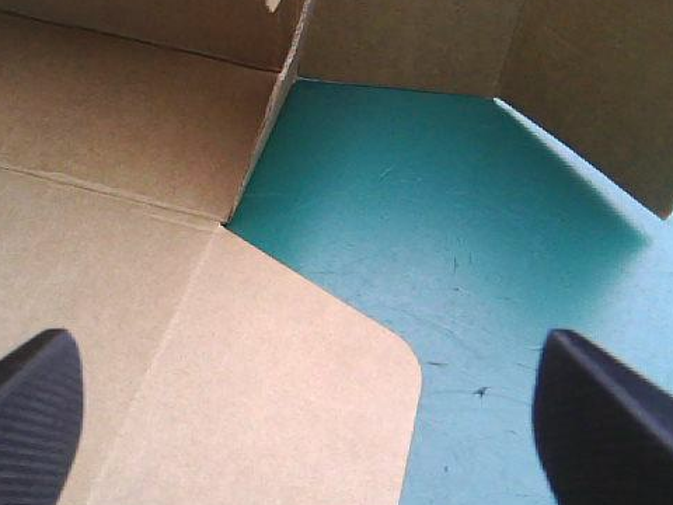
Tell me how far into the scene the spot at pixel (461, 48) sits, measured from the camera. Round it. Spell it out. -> thirty-three centimetres
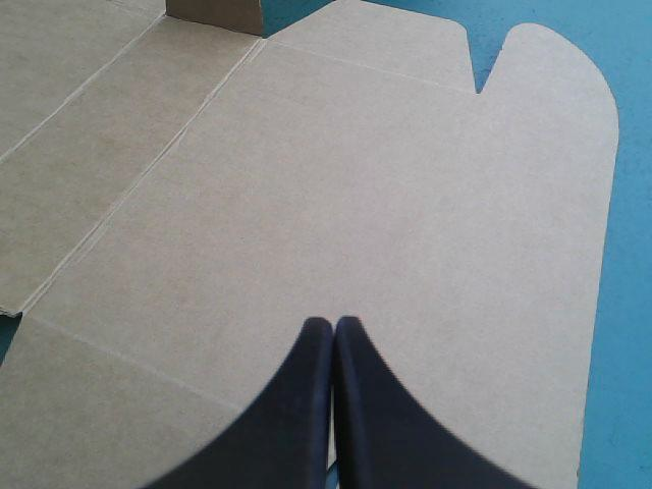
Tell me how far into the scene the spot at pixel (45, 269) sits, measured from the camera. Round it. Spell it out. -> twenty-eight centimetres
